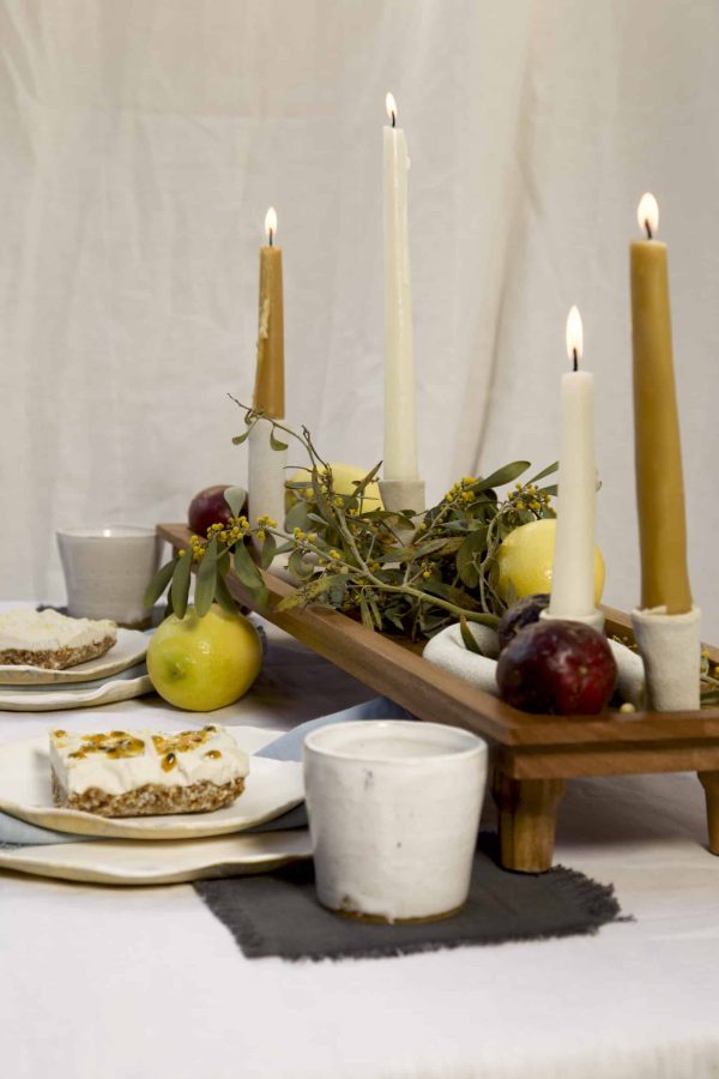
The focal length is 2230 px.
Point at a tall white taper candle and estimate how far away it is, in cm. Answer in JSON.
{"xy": [397, 317], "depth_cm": 131.2}
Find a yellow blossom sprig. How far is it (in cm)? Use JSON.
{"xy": [366, 549], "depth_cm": 131.8}
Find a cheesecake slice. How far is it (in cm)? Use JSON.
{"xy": [146, 771], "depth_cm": 104.2}
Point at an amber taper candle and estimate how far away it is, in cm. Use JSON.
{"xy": [656, 428], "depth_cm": 104.4}
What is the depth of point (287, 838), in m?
1.046
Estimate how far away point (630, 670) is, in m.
1.099
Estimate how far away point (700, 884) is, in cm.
102.8
